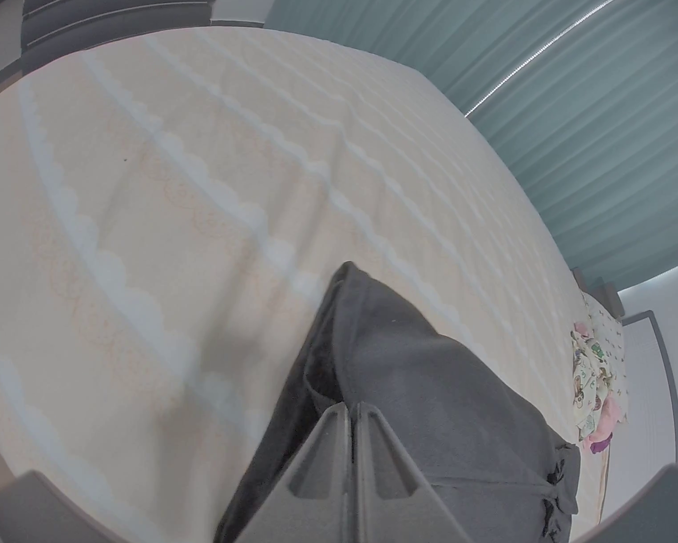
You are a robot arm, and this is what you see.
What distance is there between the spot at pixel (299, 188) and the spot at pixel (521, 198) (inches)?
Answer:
Around 38.0 inches
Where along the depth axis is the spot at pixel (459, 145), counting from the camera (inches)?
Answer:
Around 18.9 inches
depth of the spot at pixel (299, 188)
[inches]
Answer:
Around 6.5 inches
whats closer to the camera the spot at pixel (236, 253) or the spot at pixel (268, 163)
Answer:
The spot at pixel (236, 253)
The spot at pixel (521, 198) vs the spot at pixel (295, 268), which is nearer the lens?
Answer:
The spot at pixel (295, 268)
